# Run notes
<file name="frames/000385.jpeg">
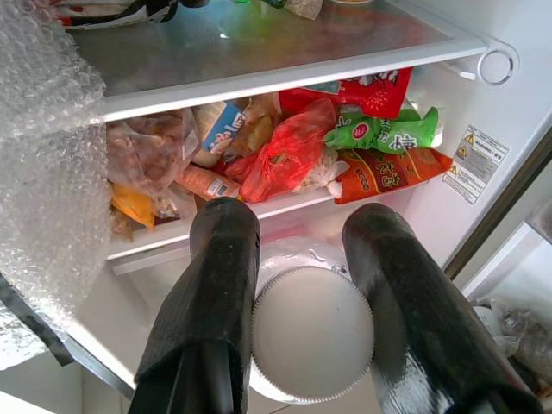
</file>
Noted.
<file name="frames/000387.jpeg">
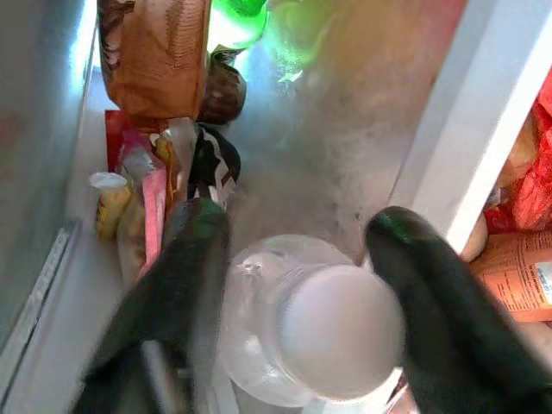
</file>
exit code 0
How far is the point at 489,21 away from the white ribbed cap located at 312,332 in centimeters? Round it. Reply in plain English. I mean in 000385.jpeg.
Best guess: 54 cm.
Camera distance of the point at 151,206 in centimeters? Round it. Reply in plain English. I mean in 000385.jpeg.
48 cm, roughly.
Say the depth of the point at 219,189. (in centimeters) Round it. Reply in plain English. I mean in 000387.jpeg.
Close to 35 cm.
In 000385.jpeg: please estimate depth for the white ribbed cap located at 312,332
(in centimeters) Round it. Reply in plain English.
I'd say 7 cm.
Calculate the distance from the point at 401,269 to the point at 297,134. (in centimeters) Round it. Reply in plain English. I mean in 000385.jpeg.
Straight line: 45 cm.
